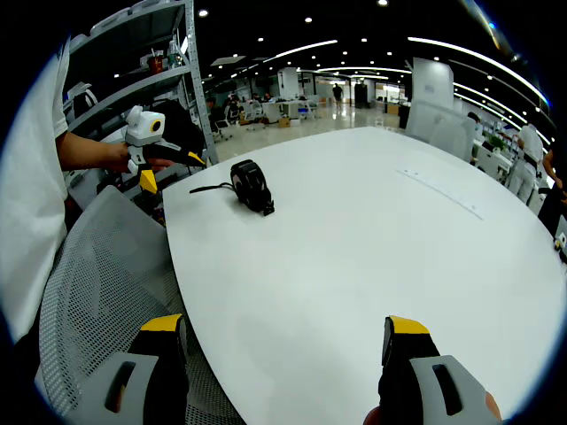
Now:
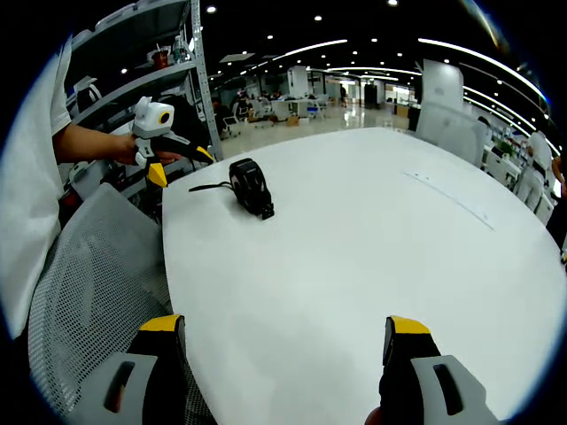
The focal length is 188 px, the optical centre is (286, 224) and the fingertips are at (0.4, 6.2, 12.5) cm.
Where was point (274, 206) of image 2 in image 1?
[274, 204]
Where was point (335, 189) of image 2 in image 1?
[331, 186]
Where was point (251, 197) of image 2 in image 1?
[252, 196]
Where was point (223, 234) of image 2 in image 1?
[225, 233]
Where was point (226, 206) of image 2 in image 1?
[228, 205]
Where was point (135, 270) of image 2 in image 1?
[143, 268]
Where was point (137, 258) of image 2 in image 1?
[144, 257]
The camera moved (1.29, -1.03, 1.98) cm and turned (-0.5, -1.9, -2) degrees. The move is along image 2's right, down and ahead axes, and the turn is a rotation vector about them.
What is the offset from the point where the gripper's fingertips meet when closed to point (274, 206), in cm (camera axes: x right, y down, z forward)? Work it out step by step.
In image 1: (274, 204)
Lens distortion: small
Corrected for the turn = (274, 204) rotated by (0.5, 1.9, 2) degrees = (281, 202)
Shift in x = 281 - 274 = 7 px, too small to triangulate
Estimated depth ~ 32.3 cm
Right of the camera = (x - centre x) * depth / focal length = (274 - 286) * 32.3 / 188 = -2.1 cm
Down from the camera = (y - centre y) * depth / focal length = (206 - 224) * 32.3 / 188 = -3.1 cm
Offset = (right, down, depth) - fingertips = (-2.1, -3.1, 32.3) - (0.4, 6.2, 12.5) = (-2.5, -9.3, 19.8) cm
Between the fingers? no
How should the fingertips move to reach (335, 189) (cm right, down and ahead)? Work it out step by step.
In image 1: (331, 186)
Lens distortion: small
Corrected for the turn = (331, 186) rotated by (0.5, 1.9, 2) degrees = (339, 186)
Shift in x = 339 - 335 = 4 px, too small to triangulate
Estimated depth ~ 34.1 cm
Right of the camera ~ 9.2 cm
Down from the camera ~ -6.6 cm
Offset = (right, down, depth) - fingertips = (9.2, -6.6, 34.1) - (0.4, 6.2, 12.5) = (8.8, -12.8, 21.6) cm
Between the fingers? no
